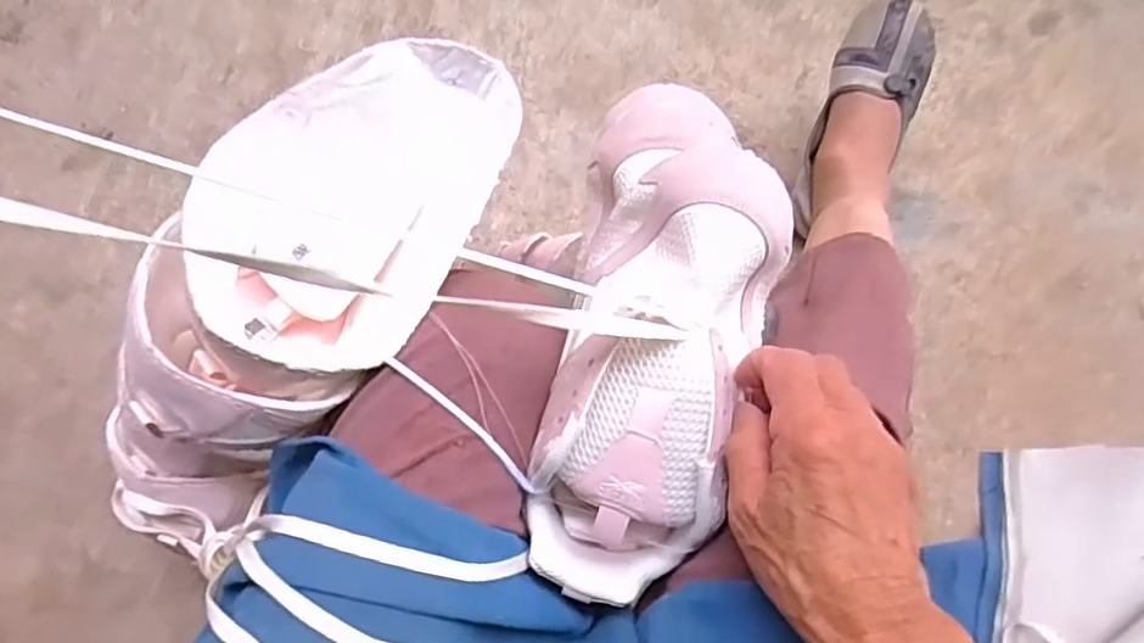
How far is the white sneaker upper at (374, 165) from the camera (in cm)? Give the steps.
Opposite edges: (450, 40), (261, 358)
True span ≈ 21.3 cm
Span in the image = √((450 - 261)² + (358 - 40)²) = 370 px
Focal length ≈ 730 px
Depth = focal length · true span / span in the image = 730 · 21.3 / 370 = 42.0 cm
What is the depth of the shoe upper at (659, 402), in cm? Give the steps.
Opposite edges: (711, 100), (611, 605)
True span ≈ 25.9 cm
Span in the image = √((711 - 611)² + (605 - 100)²) = 515 px
Depth = focal length · true span / span in the image = 730 · 25.9 / 515 = 36.7 cm
